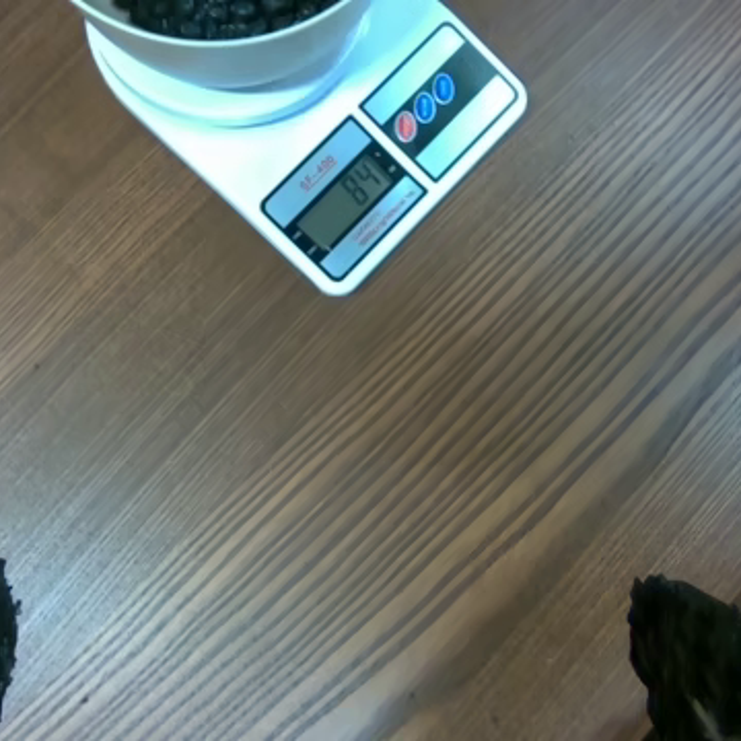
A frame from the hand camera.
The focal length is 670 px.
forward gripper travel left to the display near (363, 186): 271 mm
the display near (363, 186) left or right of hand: Right
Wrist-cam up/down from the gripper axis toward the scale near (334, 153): Up
